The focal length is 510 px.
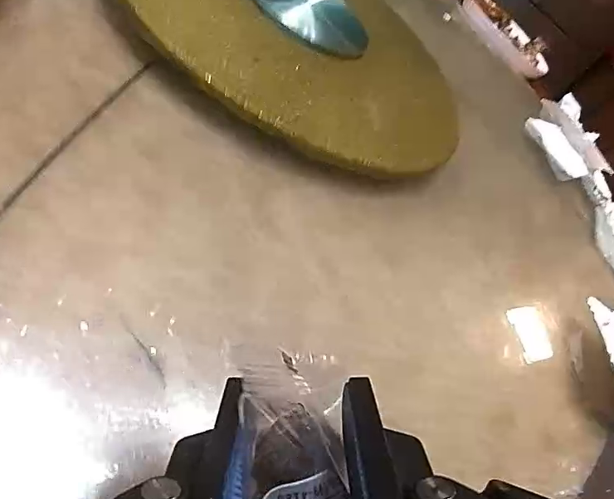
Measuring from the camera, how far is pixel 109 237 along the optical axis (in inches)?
8.28

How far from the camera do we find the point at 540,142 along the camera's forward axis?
0.584 metres

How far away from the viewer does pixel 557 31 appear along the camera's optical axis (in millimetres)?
1582

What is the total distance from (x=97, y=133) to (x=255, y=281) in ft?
0.353

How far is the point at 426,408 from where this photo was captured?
26.5cm

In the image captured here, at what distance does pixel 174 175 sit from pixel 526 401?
0.271 metres

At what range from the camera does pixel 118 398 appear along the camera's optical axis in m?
0.178

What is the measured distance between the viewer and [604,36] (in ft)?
5.472

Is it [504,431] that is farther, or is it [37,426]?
[504,431]

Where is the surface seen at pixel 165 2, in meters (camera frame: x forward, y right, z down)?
(0.282, -0.086, -0.152)

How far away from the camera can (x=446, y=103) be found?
0.456 meters

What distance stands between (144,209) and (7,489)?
13.7 cm

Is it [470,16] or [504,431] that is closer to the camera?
[504,431]

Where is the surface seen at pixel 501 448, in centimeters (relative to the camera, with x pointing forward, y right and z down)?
(28.4, 12.0, 12.2)

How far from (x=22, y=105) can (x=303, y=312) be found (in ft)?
0.567

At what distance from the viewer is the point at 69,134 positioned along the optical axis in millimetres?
223

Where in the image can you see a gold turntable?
(288, 48)

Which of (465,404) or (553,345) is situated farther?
(553,345)
